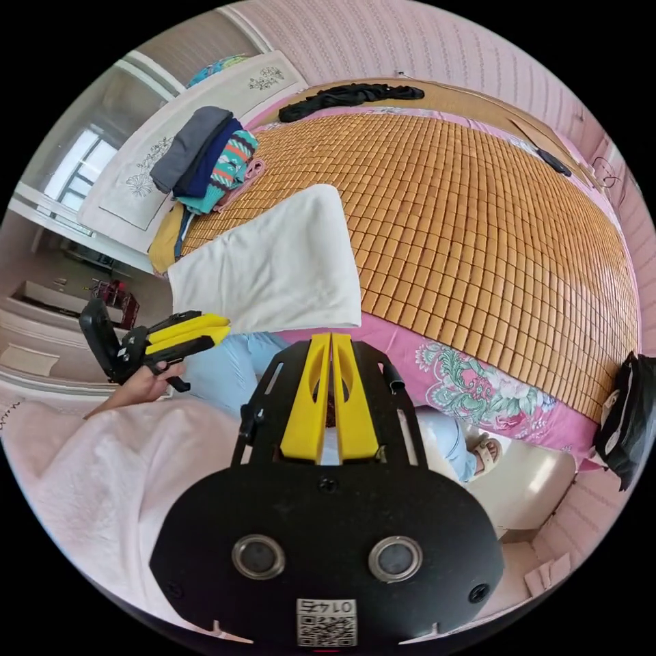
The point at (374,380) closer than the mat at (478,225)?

yes

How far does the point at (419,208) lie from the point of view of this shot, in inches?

12.3 inches

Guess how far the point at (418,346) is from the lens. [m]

0.279 meters

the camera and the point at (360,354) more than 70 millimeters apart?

yes

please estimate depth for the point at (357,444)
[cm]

6.0 centimeters

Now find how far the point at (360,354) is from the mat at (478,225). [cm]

39.0 centimeters

